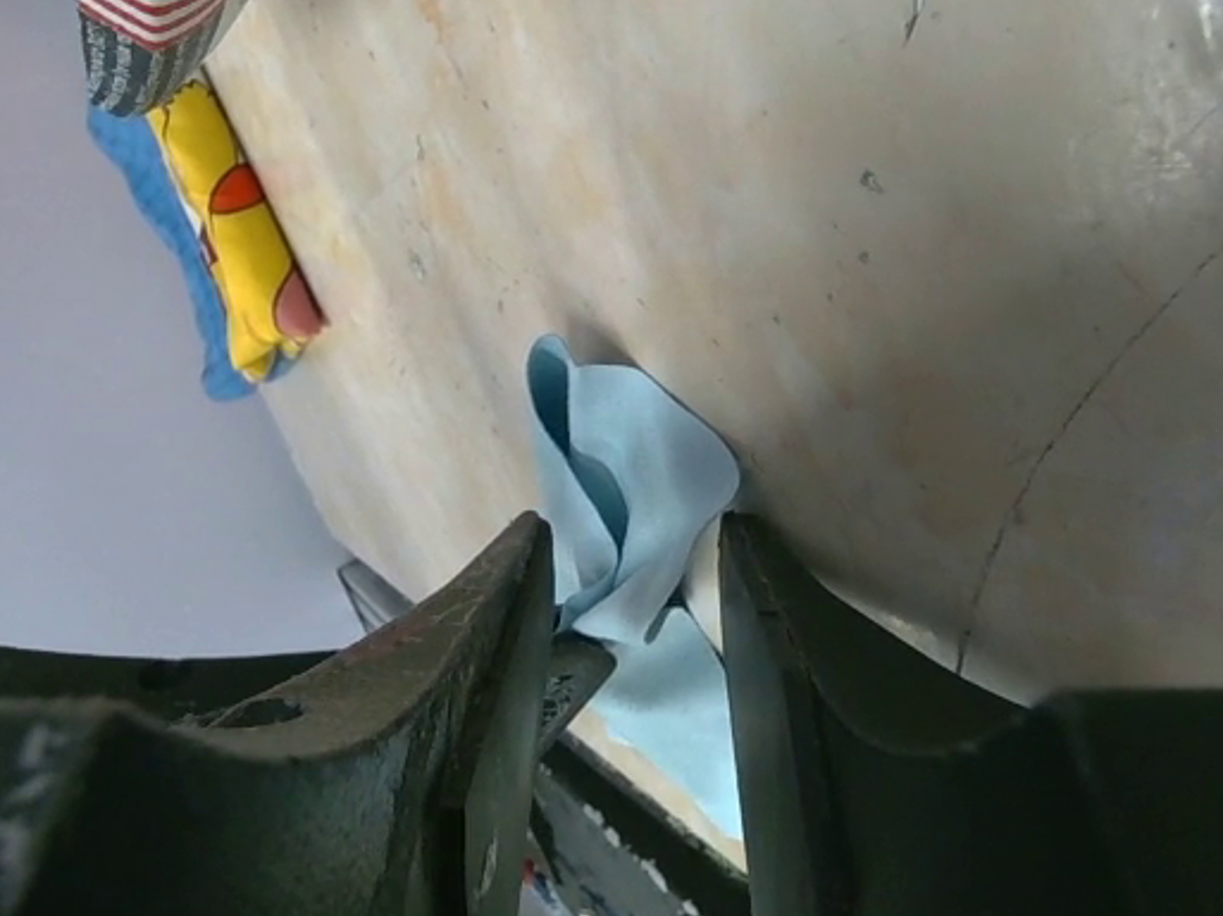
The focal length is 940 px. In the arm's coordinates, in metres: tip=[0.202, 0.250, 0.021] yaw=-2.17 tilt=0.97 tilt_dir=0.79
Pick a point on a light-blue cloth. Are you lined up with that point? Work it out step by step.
Light-blue cloth: at (635, 475)
Where the gripper would land, going straight down: (686, 504)
Error right in the picture ≈ -0.013 m
Error up in the picture ≈ -0.003 m
Picture right, in the arm's axes = (cos(yaw), sin(yaw)) = (cos(-2.17), sin(-2.17)) = (-0.564, -0.826)
Picture up, in the arm's axes = (-sin(yaw), cos(yaw)) = (0.826, -0.564)
Move = error right * picture right + error up * picture up = -0.013 * (-0.564, -0.826) + (-0.003) * (0.826, -0.564) = (0.005, 0.012) m
Goal = tip + move = (0.202, 0.250) + (0.005, 0.012) = (0.207, 0.262) m
Length of the move = sqrt(0.005^2 + 0.012^2) = 0.013 m
Lined up (within 0.02 m)? 0.013 < 0.02, so yes
